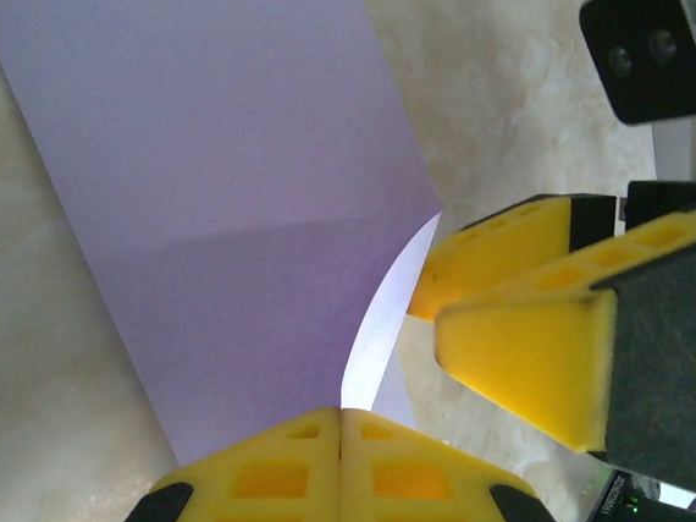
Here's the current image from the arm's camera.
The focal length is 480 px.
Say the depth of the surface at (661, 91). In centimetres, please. 14.0 cm
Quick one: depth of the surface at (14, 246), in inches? 4.0 in
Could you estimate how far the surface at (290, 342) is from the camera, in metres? 0.141 m
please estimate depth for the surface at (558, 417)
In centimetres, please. 9.8 cm
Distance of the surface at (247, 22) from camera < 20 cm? yep
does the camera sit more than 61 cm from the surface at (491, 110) nope
